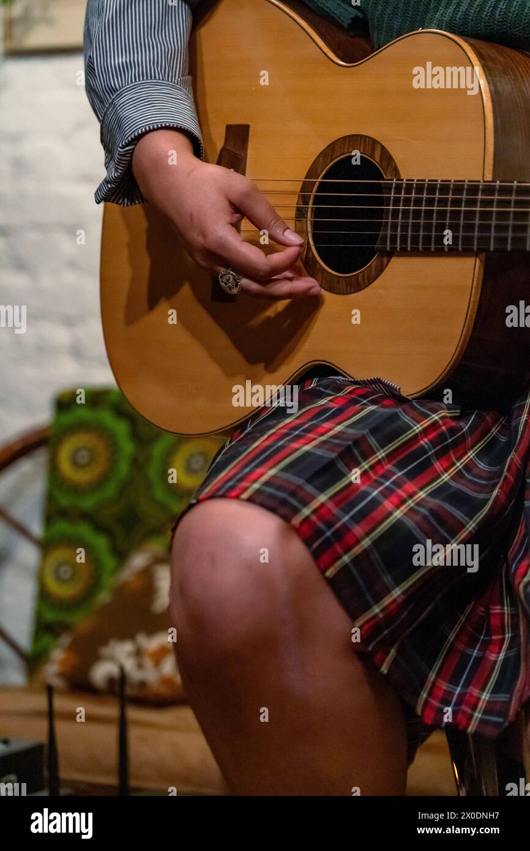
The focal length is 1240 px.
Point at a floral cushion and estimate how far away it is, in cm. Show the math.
Location: (107, 501)
Edge pixels: (33, 667), (141, 417)
Size in pixels = √((141 - 33)² + (667 - 417)²) = 272 px
Physical size ≈ 37.4 cm
Distance from the camera = focal length × physical size / size in pixels = 1240 × 37.4 / 272 = 170.5 cm
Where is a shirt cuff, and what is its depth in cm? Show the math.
Location: (139, 122)
Edge pixels: (96, 202), (185, 78)
Size in pixels = √((185 - 96)² + (202 - 78)²) = 153 px
Physical size ≈ 13.1 cm
Distance from the camera = focal length × physical size / size in pixels = 1240 × 13.1 / 153 = 106.2 cm
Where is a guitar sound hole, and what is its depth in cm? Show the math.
Location: (348, 214)
Edge pixels: (340, 274), (350, 154)
Size in pixels = √((350 - 340)² + (274 - 154)²) = 120 px
Physical size ≈ 10.1 cm
Distance from the camera = focal length × physical size / size in pixels = 1240 × 10.1 / 120 = 104.4 cm
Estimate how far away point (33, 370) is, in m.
1.909
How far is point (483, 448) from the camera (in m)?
0.971
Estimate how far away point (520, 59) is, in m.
0.996
